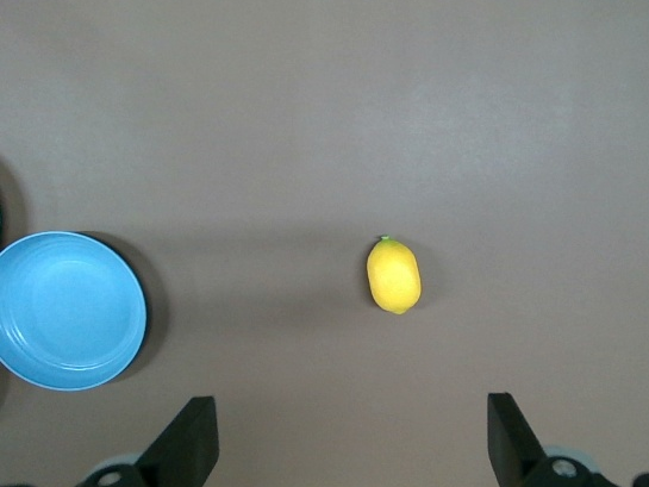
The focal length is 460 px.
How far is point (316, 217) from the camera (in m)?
0.565
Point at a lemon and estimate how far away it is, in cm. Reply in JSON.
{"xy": [393, 267], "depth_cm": 52.6}
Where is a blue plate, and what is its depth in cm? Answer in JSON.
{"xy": [73, 301], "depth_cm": 57.1}
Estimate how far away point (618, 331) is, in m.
0.583
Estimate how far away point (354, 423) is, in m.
0.599
